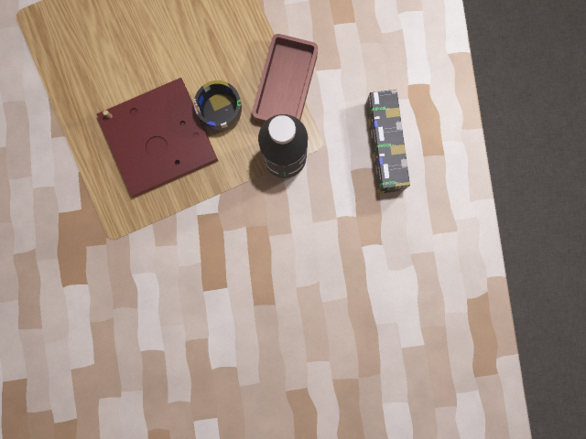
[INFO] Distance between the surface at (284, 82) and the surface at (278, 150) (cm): 17.5
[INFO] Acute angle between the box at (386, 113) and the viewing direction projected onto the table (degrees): 3
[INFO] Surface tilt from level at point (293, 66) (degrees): 0
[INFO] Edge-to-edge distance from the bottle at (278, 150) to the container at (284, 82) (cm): 0.7
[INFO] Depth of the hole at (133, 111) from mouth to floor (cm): 0.5
